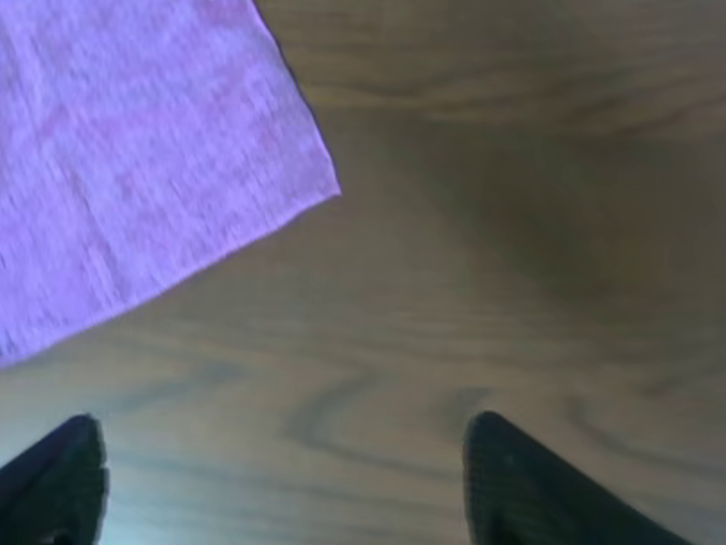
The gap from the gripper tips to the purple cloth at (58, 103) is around 14 in.
